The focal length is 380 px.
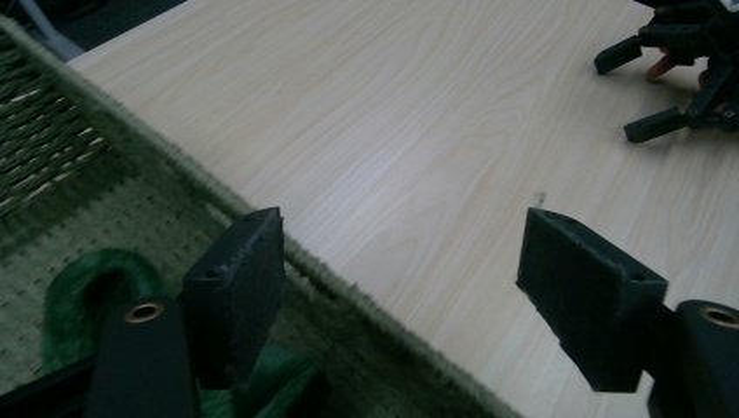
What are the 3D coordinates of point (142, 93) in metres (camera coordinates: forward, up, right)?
(0.342, 0.106, -0.207)

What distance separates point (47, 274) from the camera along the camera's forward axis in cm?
24.8

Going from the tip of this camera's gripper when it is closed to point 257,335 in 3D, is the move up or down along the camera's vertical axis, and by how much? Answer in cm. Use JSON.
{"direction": "down", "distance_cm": 2.0}

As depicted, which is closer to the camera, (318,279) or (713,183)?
(318,279)

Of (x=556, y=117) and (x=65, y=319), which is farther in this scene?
(x=556, y=117)

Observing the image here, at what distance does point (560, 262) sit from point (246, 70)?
0.353 m

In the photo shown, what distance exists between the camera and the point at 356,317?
146 millimetres

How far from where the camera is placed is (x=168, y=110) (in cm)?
33.2

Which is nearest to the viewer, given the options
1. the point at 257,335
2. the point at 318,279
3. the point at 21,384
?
the point at 257,335

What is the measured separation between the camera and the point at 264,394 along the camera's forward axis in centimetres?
16.9

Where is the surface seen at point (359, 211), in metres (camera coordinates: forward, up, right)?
(0.291, -0.002, -0.008)

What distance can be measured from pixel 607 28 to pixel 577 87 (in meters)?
0.124

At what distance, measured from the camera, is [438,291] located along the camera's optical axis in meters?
0.262

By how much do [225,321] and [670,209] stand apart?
1.199 feet

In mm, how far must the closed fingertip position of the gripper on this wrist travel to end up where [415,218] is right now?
179

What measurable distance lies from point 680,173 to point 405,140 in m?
0.245

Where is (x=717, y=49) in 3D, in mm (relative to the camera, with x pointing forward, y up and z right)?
(310, 132, 286)

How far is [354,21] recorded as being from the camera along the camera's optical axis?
0.415 meters

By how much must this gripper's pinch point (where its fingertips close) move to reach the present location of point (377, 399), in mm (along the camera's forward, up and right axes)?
(109, -105, -5)

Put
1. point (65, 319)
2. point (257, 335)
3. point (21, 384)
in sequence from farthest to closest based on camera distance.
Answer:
point (21, 384), point (65, 319), point (257, 335)

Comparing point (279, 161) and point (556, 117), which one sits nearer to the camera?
point (279, 161)

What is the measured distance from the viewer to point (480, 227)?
29.0 centimetres

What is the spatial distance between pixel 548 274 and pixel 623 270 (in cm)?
2.3

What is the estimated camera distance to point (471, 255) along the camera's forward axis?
278 mm

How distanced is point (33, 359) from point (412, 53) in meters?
0.389

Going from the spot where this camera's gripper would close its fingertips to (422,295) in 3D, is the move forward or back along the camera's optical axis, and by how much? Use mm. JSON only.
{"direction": "forward", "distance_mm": 147}

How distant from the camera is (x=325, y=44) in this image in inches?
15.39
